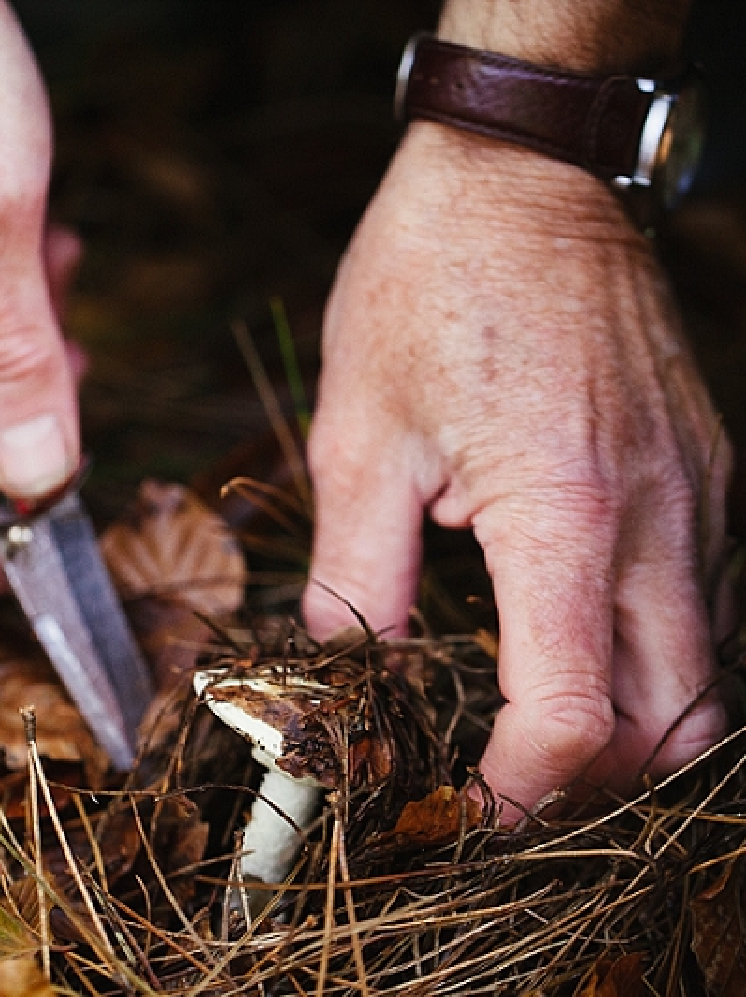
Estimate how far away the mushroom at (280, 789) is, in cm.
36.7
